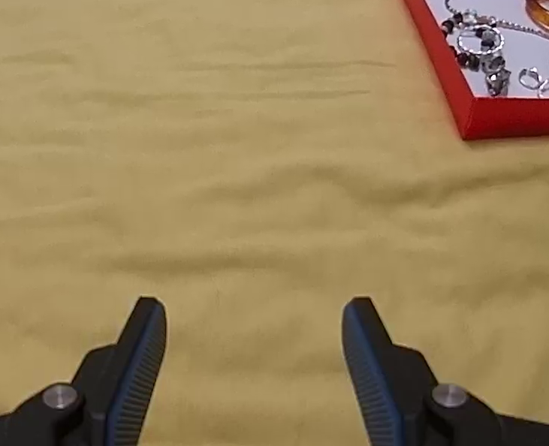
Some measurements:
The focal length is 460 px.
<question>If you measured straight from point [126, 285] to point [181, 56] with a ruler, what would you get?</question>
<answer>approximately 20.2 cm</answer>
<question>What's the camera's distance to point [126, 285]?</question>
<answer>approximately 24.7 cm</answer>
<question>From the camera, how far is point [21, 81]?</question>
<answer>approximately 36.3 cm</answer>
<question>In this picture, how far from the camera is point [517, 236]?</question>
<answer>approximately 23.6 cm</answer>
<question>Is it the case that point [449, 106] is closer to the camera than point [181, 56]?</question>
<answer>yes</answer>
